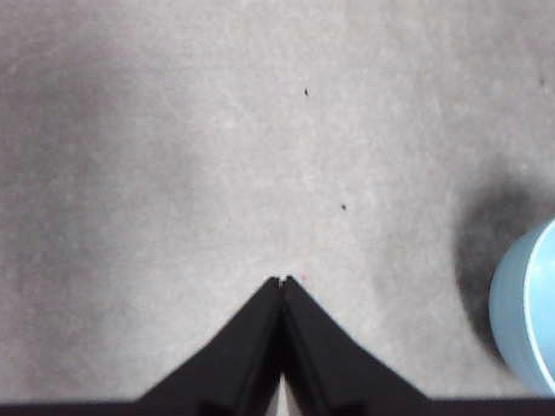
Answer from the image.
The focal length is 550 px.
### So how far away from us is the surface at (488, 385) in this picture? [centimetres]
About 33.4 centimetres

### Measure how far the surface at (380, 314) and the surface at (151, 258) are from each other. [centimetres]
About 13.4 centimetres

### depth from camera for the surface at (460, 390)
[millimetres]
About 327 millimetres

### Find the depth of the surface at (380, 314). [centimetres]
About 31.7 centimetres

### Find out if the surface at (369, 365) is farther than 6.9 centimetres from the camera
Yes

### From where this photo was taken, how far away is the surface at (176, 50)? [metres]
About 0.300 metres

